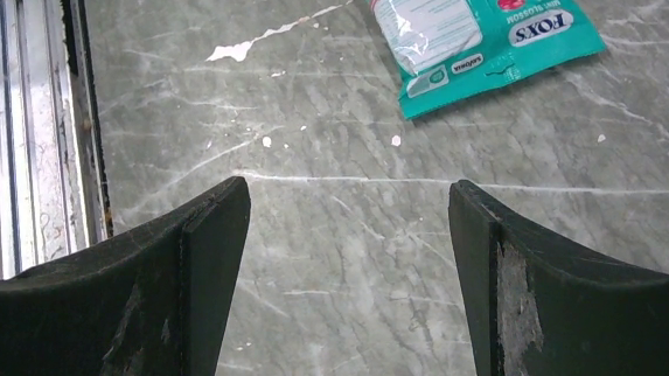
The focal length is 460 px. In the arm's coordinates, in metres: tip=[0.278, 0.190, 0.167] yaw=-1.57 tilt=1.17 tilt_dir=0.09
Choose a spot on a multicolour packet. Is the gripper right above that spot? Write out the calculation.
Multicolour packet: pixel (475, 15)
Where the gripper would land: (411, 223)
Gap right in the picture ≈ 0.048 m
Gap up in the picture ≈ 0.129 m
Picture right, in the arm's axes = (cos(yaw), sin(yaw)) = (cos(-1.57), sin(-1.57)) = (0.001, -1.000)
Picture up, in the arm's axes = (-sin(yaw), cos(yaw)) = (1.000, 0.001)
Move = gap right × picture right + gap up × picture up = 0.048 × (0.001, -1.000) + 0.129 × (1.000, 0.001) = (0.129, -0.048) m
Target = tip + move = (0.278, 0.190) + (0.129, -0.048) = (0.407, 0.142) m
Length of the move = √(0.129² + (-0.048)²) = 0.138 m
Lined up (within 0.02 m)? 0.138 ≥ 0.02, so no
